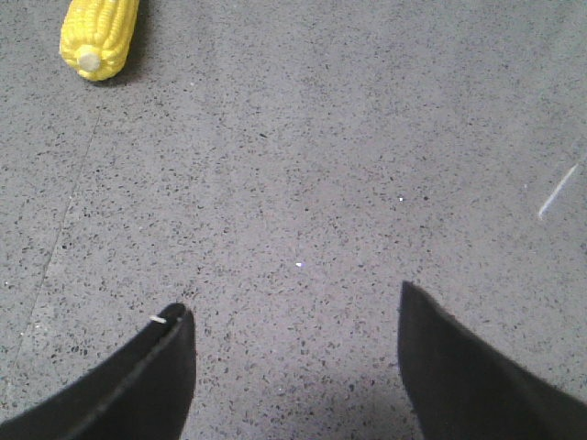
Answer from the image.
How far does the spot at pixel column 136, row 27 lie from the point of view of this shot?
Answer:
Approximately 40.9 cm.
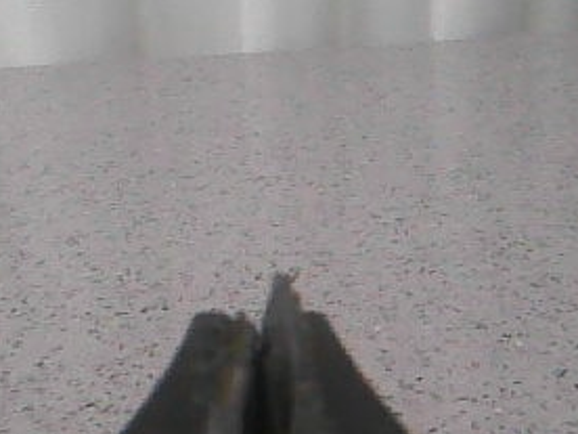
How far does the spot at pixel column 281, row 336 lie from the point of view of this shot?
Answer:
Approximately 11.4 cm.
